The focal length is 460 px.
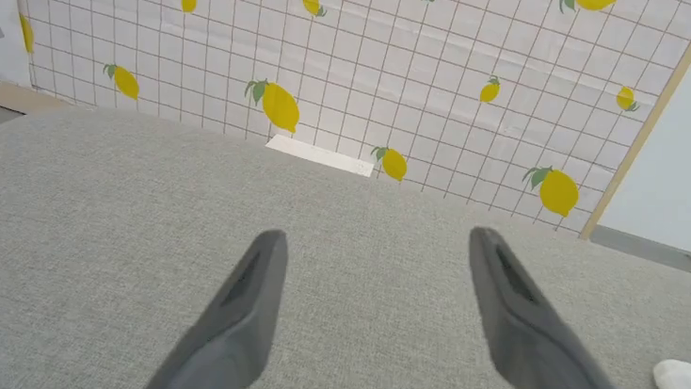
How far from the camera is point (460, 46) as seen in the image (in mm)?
831

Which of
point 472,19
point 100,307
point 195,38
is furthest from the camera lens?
point 195,38

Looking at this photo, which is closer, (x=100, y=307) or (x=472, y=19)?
(x=100, y=307)

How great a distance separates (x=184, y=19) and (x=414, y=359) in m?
0.864

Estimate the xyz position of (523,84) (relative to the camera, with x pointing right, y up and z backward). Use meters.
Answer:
(0.328, 0.204, -0.837)

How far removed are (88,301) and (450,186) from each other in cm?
79.7

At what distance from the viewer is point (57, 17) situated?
959mm

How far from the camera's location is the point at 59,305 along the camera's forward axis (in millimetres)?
235

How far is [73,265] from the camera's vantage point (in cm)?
26.1

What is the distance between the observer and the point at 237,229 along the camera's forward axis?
31.7cm

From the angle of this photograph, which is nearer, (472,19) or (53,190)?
(53,190)

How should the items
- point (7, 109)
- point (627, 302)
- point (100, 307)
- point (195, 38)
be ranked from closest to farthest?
point (100, 307) → point (627, 302) → point (195, 38) → point (7, 109)

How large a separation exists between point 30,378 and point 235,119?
0.833 metres

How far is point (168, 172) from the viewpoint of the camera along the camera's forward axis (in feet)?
1.204

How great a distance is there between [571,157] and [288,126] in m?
0.571

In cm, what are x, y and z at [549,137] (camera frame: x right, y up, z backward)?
(39.1, 11.0, -86.9)

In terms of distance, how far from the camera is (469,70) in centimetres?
84.5

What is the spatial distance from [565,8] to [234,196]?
0.695 m

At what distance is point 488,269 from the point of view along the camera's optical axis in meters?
0.093

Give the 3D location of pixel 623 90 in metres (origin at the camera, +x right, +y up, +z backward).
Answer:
(0.499, 0.187, -0.806)

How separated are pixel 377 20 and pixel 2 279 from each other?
73.8cm

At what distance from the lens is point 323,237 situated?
1.078ft

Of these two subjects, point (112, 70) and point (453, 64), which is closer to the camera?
point (453, 64)
